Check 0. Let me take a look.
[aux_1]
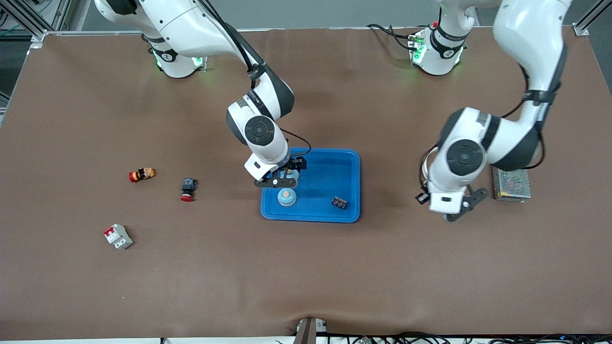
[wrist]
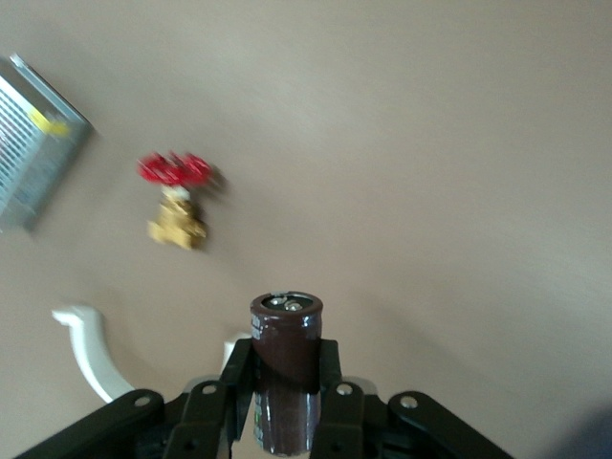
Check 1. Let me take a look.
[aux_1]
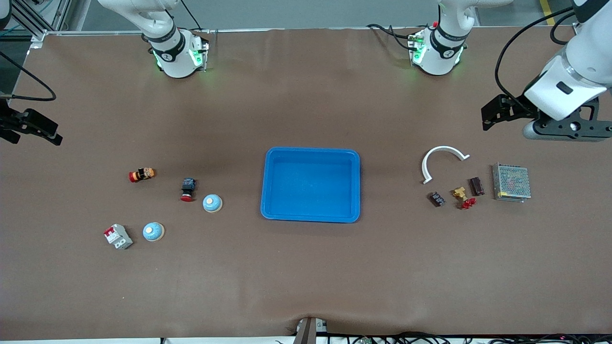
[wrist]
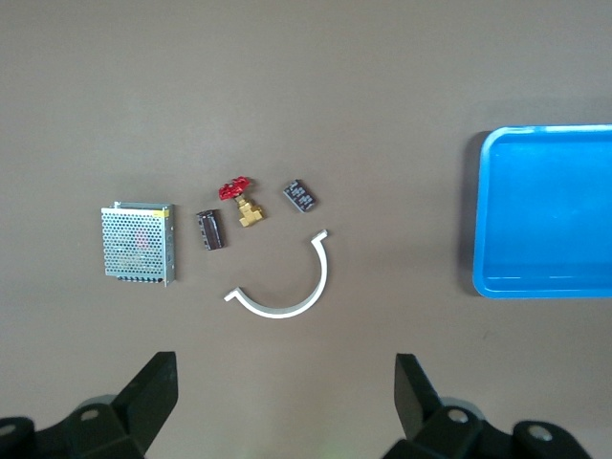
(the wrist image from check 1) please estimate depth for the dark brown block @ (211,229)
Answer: 58.8 cm.
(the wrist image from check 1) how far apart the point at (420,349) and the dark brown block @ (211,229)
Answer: 40.8 cm.
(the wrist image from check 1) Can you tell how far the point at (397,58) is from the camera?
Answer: 55.0 cm.
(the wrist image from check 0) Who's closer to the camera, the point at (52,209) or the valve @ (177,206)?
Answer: The valve @ (177,206).
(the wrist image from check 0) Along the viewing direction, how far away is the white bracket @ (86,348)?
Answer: 33.7 cm.
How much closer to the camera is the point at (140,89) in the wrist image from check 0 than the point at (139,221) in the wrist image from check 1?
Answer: 26.0 cm.
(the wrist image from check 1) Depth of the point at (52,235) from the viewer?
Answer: 62.2 cm.
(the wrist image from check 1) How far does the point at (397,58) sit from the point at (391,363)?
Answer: 49.5 cm.
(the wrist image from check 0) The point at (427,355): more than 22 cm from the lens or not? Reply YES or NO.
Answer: YES.
